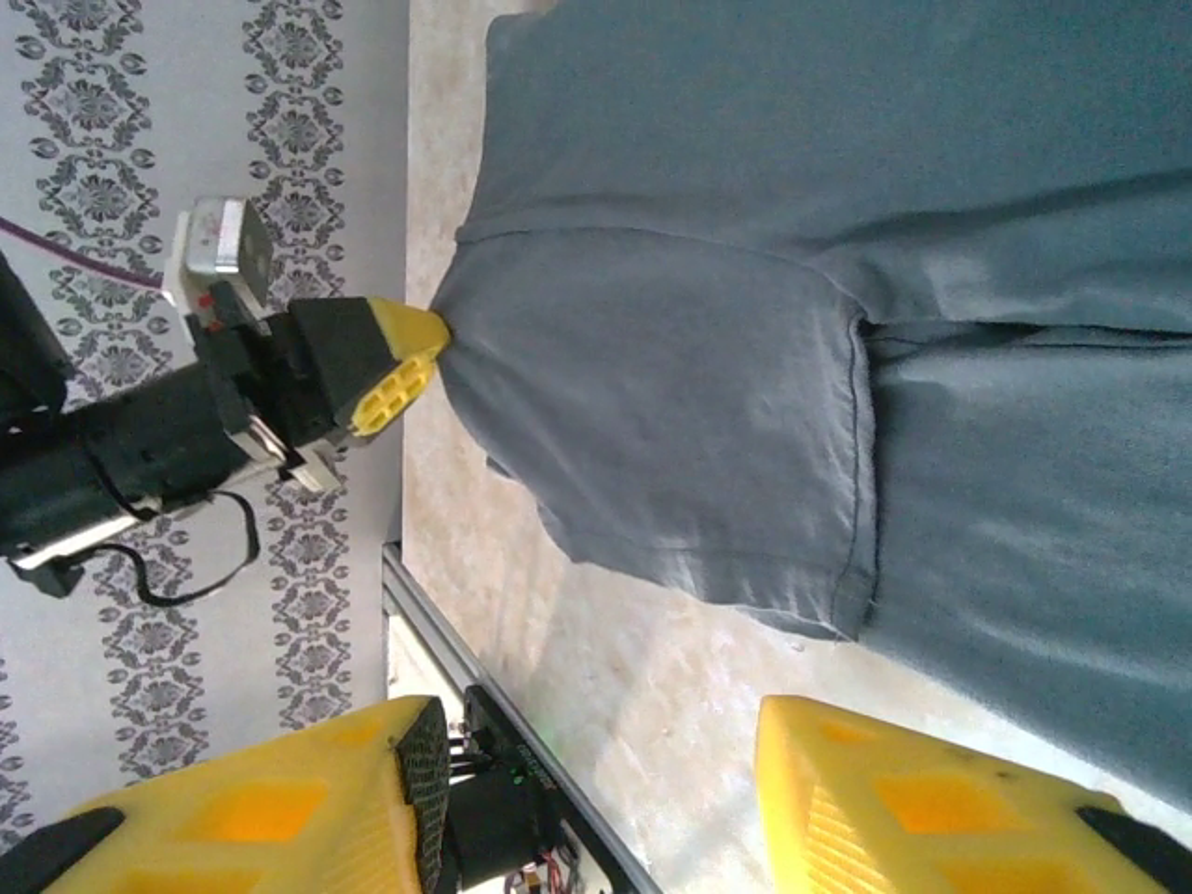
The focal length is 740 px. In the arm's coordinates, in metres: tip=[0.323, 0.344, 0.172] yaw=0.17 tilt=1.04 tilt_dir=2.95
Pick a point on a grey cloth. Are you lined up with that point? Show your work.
Grey cloth: at (755, 218)
Spot straight below the gripper: (1144, 551)
Gap right in the picture ≈ -0.131 m
Gap up in the picture ≈ 0.095 m
Picture right, in the arm's axes = (cos(yaw), sin(yaw)) = (cos(0.17), sin(0.17)) = (0.986, 0.169)
Picture up, in the arm's axes = (-sin(yaw), cos(yaw)) = (-0.169, 0.986)
Move = gap right × picture right + gap up × picture up = -0.131 × (0.986, 0.169) + 0.095 × (-0.169, 0.986) = (-0.145, 0.072) m
New position = tip + move = (0.323, 0.344) + (-0.145, 0.072) = (0.178, 0.416) m
Length of the move = √((-0.145)² + 0.072²) = 0.162 m
Lined up (within 0.02 m)? 0.162 ≥ 0.02, so no
